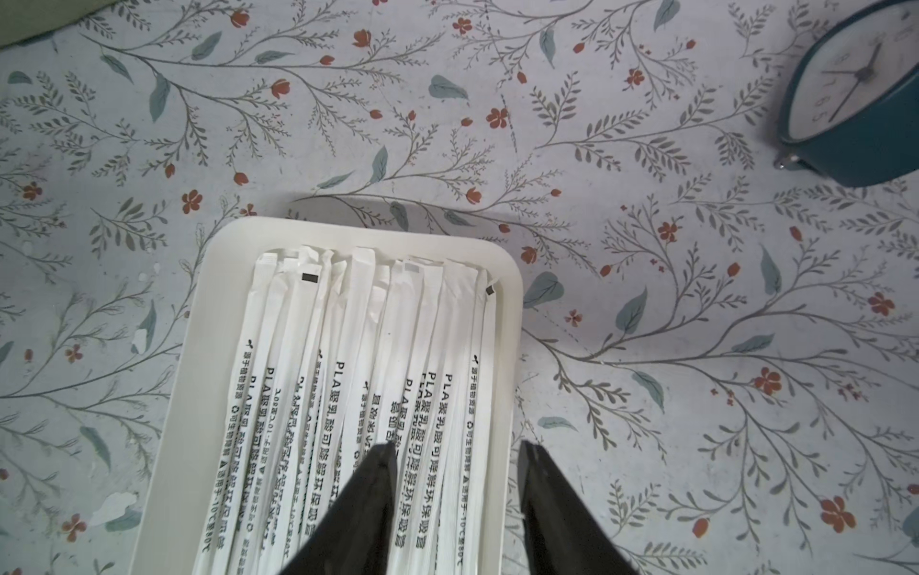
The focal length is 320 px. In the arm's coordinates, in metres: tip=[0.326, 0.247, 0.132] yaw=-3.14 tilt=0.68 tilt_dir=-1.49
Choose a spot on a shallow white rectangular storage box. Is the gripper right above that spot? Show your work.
Shallow white rectangular storage box: pixel (367, 235)
Going straight down, the gripper lands at: (467, 408)
Offset right in the image: about -0.065 m
Offset up in the image: about 0.103 m
Image right, in the arm's axes = (cos(yaw), sin(yaw)) = (cos(-3.14), sin(-3.14)) = (-1.000, -0.002)
Image up, in the arm's axes = (-sin(yaw), cos(yaw)) = (0.002, -1.000)
Move = offset right * image right + offset up * image up = -0.065 * (-1.000, -0.002) + 0.103 * (0.002, -1.000) = (0.065, -0.103) m
Target = tip + move = (0.326, 0.247) + (0.065, -0.103) = (0.391, 0.144) m
Distance to move = sqrt(0.065^2 + (-0.103)^2) = 0.122 m
Lined up (within 0.02 m)? 0.122 >= 0.02, so no
